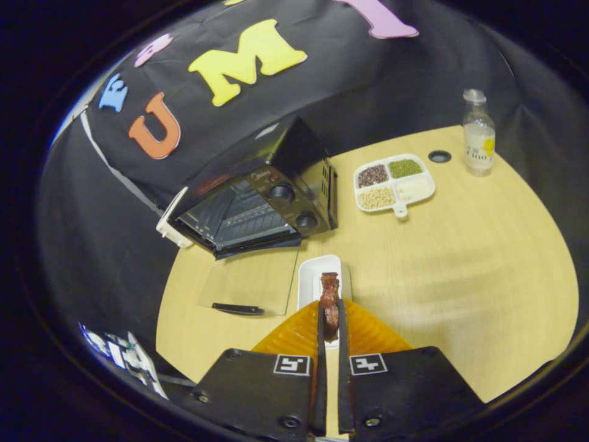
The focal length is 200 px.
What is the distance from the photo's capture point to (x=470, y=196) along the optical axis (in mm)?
246

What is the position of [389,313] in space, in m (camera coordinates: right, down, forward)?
(0.126, 0.150, 0.224)

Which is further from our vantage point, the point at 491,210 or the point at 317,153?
the point at 317,153

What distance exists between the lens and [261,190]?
286mm

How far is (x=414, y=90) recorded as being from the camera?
0.38 meters

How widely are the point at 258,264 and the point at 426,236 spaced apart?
34.2cm

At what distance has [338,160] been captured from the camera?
52.9 cm

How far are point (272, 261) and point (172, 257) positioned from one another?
0.79m

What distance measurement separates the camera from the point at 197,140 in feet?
2.10

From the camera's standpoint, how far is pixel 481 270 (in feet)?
0.57

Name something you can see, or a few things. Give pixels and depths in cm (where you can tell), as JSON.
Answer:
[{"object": "clear bottle", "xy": [478, 135]}, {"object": "white divided tray", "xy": [394, 183], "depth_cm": 34.9}, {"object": "toaster oven", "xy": [253, 205], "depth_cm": 53.1}, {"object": "light wooden table", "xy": [456, 276], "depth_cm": 19.7}, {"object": "small white rectangular dish", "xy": [313, 279], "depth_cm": 30.7}]

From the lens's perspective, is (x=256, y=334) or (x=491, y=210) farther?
(x=256, y=334)

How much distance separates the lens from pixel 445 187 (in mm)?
289

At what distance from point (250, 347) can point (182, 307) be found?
34.3 cm

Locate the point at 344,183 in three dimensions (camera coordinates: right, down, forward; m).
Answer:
(0.116, -0.103, 0.449)

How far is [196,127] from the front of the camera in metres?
0.59

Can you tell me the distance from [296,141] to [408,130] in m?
0.44
